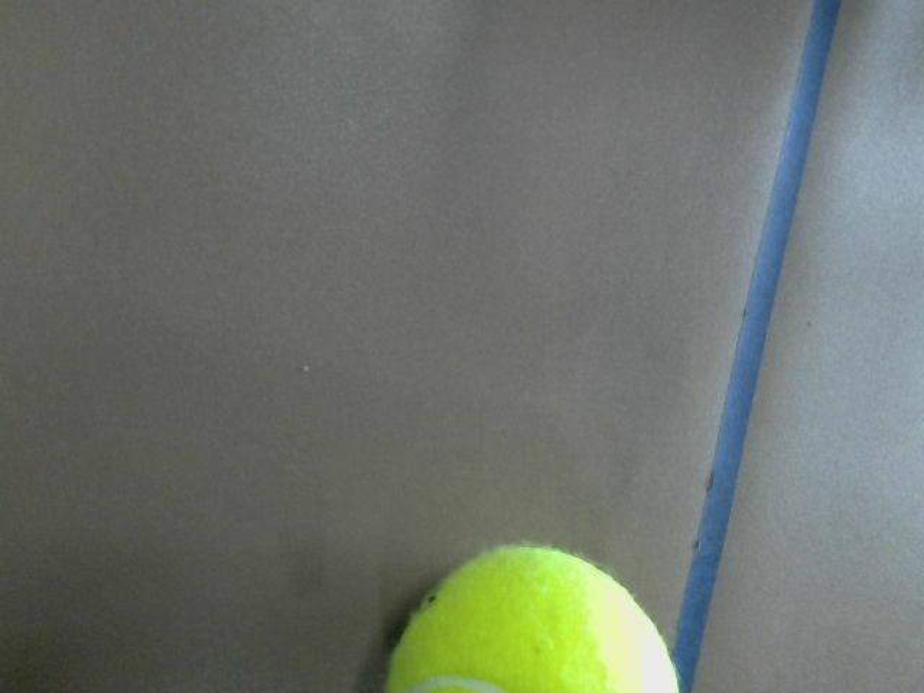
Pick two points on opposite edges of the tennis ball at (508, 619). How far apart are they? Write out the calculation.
Real size ≈ 5.5 cm
Edge pixels: (412, 619), (648, 619)
Size in the image = 648 - 412 = 236 px
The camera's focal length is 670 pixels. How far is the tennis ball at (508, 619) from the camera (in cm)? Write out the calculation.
Distance from the camera = focal length · real size / size in the image = 670 · 5.5 / 236 = 15.6 cm
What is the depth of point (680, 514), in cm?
21.2
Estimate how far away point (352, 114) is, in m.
0.183
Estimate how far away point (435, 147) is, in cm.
18.9
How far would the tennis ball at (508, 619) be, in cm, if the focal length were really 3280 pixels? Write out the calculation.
Distance from the camera = focal length · real size / size in the image = 3280 · 5.5 / 236 = 76.4 cm
